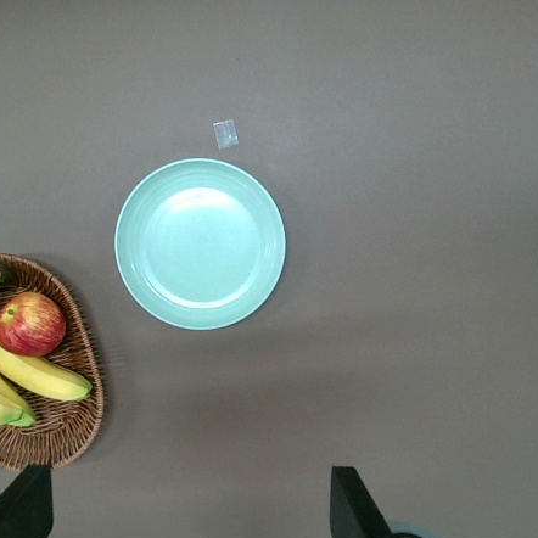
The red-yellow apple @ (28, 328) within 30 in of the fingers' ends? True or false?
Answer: True
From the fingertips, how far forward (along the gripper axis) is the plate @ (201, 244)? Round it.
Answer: 16 in forward.
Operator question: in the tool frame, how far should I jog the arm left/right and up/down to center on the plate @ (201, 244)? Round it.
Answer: 1 in left, 4 in up.
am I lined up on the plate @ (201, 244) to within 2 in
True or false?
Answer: False
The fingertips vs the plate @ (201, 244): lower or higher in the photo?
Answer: Lower.
